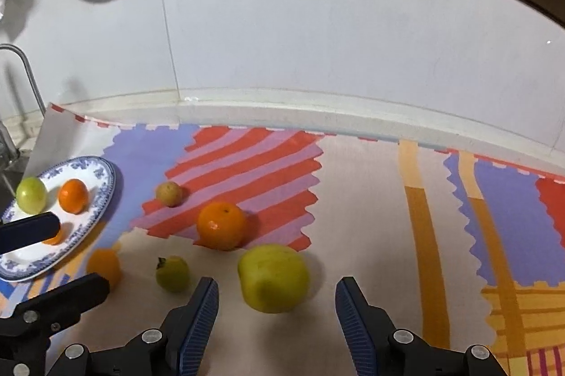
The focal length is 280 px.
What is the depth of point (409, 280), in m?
0.209
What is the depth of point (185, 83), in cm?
35.4
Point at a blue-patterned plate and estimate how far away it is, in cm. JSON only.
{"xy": [89, 170], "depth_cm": 32.4}
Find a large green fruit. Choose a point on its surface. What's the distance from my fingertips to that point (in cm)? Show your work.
Where the fingertips would meet: pixel (279, 285), depth: about 12.9 cm
Large green fruit: pixel (274, 275), depth: about 17.1 cm
Ahead = object depth - fingertip depth = 17.1 - 12.9 = 4.2 cm
Right of the fingertips: about -0.3 cm
Down from the fingertips: about 0.6 cm
Total distance = sqrt(ahead^2 + right^2 + down^2) = sqrt(4.2^2 + (-0.3)^2 + 0.6^2) = 4.3 cm
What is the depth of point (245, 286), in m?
0.178
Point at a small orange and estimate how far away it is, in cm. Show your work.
Position in the image: (221, 222)
Edges: (197, 221), (246, 230)
Size in pixels = sqrt((246 - 197)^2 + (230 - 221)^2) = 50 px
Actual size: about 4.2 cm
Depth = focal length * actual size / size in pixels = 280 * 4.2 / 50 = 23.5 cm
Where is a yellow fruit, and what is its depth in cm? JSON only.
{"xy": [169, 192], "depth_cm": 26.5}
